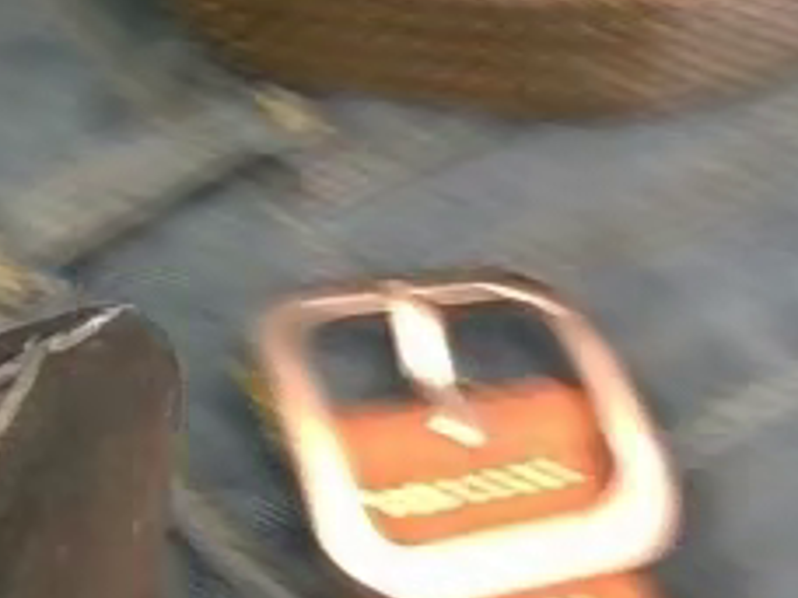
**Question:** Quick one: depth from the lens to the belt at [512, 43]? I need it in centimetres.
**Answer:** 19.2 cm

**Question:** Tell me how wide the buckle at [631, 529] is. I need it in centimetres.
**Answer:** 4.2 cm

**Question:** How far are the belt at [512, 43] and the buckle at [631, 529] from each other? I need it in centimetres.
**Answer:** 7.3 cm

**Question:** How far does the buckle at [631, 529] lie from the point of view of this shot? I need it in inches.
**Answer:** 6.2 in

